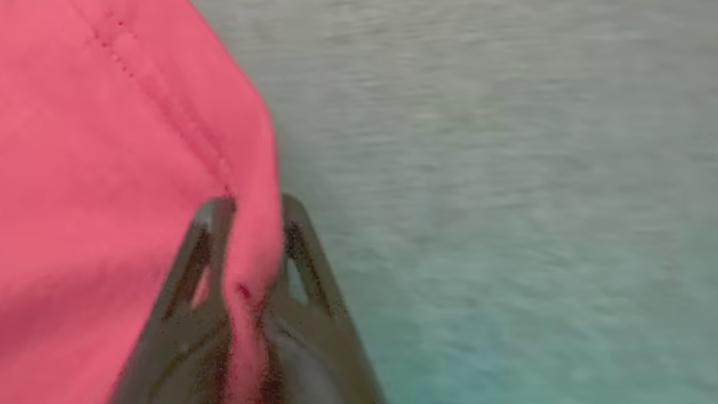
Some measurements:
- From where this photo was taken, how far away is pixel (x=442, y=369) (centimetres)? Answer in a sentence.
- Measured from the camera, pixel (x=442, y=369) is 11.3 cm away.
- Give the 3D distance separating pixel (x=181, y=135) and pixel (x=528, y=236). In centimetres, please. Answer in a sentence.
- Measured point to point, pixel (x=181, y=135) and pixel (x=528, y=236) are 6.6 cm apart.
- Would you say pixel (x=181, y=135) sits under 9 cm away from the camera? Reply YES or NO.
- NO
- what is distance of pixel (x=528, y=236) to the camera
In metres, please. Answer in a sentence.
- Looking through the camera, pixel (x=528, y=236) is about 0.123 m away.
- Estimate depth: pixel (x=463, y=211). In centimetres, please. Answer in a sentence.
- Pixel (x=463, y=211) appears at a camera distance of 12.5 cm.
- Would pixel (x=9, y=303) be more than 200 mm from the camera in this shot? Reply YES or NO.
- NO
